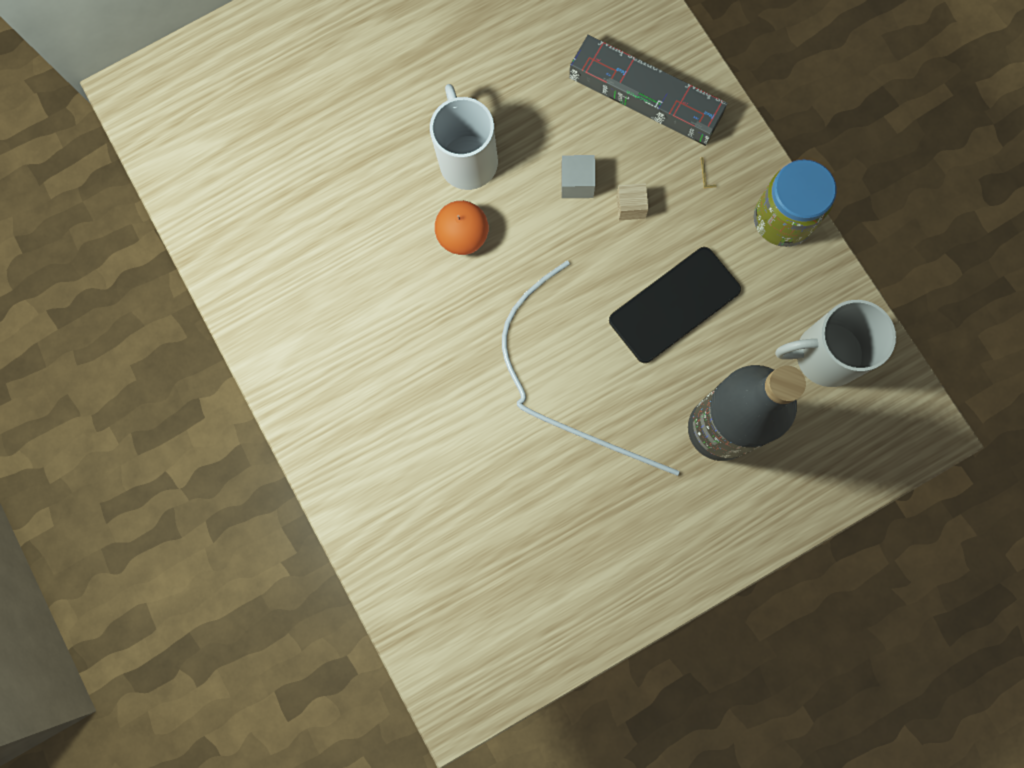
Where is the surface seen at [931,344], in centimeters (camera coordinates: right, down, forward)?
(82.4, -7.8, 183.1)

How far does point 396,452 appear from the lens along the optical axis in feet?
3.550

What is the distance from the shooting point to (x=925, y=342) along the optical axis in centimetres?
183.2

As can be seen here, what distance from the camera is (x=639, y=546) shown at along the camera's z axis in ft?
3.457

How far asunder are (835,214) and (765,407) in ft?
3.939

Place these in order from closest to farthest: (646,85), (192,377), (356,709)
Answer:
(646,85), (356,709), (192,377)

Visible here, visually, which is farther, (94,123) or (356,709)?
(94,123)

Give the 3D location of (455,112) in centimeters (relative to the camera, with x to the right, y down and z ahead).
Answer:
(-6.5, -31.3, 107.7)

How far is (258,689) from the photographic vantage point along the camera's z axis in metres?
1.764

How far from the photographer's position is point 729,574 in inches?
41.14

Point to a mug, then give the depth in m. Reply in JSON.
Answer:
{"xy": [464, 136], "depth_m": 1.142}

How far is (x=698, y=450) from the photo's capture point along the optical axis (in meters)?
1.065

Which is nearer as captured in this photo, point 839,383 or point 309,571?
point 839,383

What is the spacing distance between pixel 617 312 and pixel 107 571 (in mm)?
1243

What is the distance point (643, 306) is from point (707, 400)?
18.0 cm

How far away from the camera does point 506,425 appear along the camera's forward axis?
1.083 metres

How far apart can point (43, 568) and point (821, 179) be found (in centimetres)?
159.5

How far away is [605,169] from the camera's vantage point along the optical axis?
1132 millimetres
